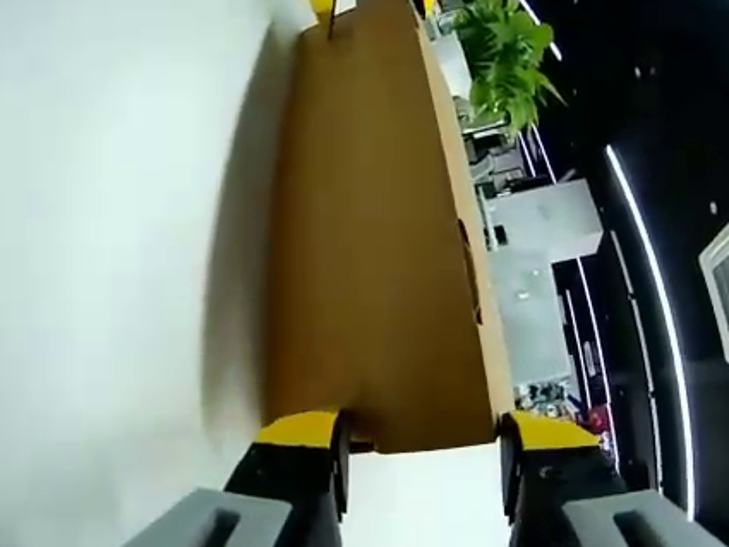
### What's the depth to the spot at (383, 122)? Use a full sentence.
The spot at (383, 122) sits 16.2 cm from the camera.

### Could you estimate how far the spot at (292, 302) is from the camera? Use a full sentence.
Measured from the camera, the spot at (292, 302) is 15.4 cm away.

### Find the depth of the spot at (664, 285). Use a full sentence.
The spot at (664, 285) is at a depth of 282.3 cm.

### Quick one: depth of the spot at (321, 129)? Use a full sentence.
The spot at (321, 129) lies at roughly 18.2 cm from the camera.

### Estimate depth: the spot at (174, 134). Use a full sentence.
Seen from the camera, the spot at (174, 134) lies at a depth of 13.0 cm.

